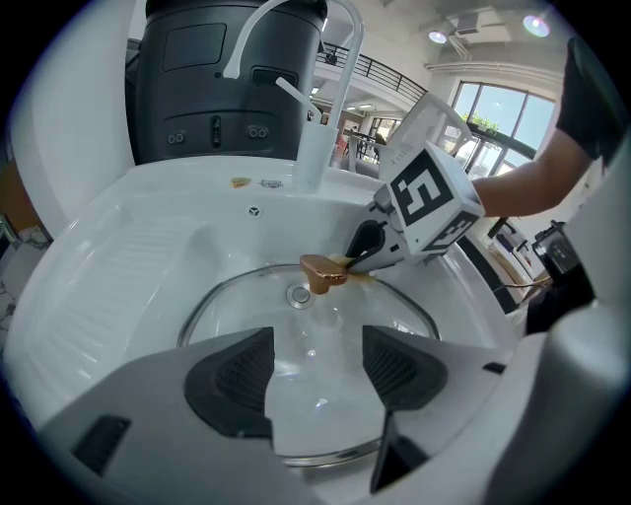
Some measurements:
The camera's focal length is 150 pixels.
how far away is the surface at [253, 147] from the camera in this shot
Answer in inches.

About 14.5 in.

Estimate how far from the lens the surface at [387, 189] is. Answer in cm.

About 14.8 cm.

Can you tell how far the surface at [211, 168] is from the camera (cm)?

About 23.9 cm.

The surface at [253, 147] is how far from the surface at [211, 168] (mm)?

About 195 mm.

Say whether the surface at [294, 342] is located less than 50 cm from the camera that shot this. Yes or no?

Yes.

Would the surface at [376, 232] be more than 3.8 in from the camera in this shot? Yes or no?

Yes.

